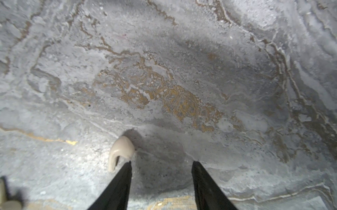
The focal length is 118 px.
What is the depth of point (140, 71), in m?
0.108
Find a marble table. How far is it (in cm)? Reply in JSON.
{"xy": [182, 72], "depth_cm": 11.2}
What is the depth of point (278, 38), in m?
0.122
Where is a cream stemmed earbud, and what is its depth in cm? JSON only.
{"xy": [121, 149], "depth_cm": 9.6}
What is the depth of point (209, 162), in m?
0.115
